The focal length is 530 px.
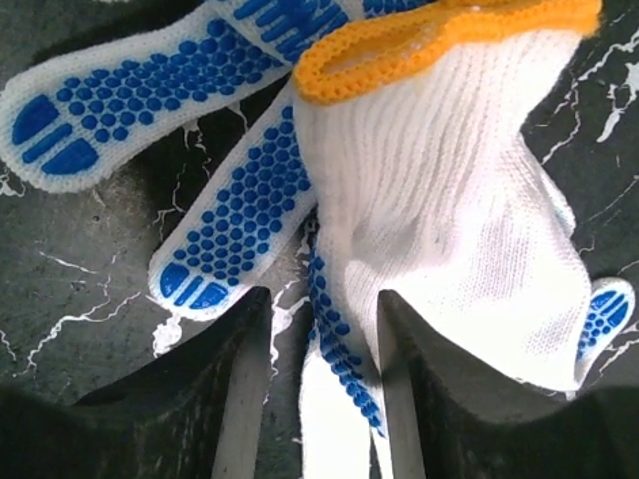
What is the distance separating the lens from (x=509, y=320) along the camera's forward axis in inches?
6.34

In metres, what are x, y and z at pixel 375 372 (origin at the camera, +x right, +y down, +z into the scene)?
(0.015, 0.036, 0.144)

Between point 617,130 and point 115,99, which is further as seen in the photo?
point 617,130

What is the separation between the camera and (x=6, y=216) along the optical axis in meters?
0.14

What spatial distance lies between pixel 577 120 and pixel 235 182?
10.6cm

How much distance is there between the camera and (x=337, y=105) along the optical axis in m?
0.10

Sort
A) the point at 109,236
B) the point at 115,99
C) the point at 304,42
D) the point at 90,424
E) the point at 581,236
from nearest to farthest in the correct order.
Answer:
1. the point at 90,424
2. the point at 304,42
3. the point at 115,99
4. the point at 109,236
5. the point at 581,236

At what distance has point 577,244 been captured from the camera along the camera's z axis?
7.37 inches

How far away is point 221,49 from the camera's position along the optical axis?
114mm

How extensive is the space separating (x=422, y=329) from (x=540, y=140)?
86 mm

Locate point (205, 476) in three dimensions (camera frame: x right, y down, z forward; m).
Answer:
(-0.015, 0.032, 0.071)

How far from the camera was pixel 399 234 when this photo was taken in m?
0.14

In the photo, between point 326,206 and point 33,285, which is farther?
point 33,285

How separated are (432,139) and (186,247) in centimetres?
7.3

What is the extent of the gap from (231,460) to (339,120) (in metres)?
0.07

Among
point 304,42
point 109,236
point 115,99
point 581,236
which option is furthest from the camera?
point 581,236

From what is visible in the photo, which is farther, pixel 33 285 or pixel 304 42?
pixel 33 285

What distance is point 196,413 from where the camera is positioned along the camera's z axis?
0.224 feet

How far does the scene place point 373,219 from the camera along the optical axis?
0.13 meters

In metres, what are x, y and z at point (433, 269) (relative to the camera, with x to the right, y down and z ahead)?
(0.031, 0.008, 0.146)

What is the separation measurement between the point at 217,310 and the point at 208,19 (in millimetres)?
86

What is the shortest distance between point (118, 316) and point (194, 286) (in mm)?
28

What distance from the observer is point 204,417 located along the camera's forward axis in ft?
0.23
